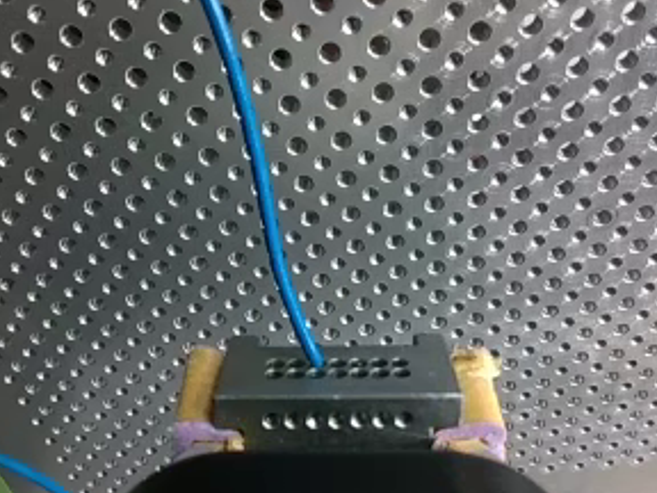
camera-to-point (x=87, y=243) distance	337 millimetres
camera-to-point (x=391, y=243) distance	340 millimetres
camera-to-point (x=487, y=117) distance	299 millimetres
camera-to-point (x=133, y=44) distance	276 millimetres
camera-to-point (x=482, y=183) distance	319 millimetres
